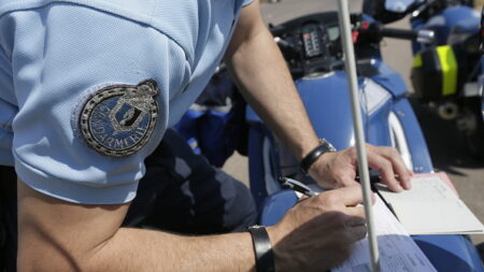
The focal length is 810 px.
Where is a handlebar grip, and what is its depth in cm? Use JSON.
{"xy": [410, 34], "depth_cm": 174.9}
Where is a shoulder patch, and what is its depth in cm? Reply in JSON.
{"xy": [119, 118], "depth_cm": 95.0}
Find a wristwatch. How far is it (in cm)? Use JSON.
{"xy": [315, 155], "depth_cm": 126.8}
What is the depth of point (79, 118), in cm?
92.4
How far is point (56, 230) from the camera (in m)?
0.96
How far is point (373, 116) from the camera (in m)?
1.43
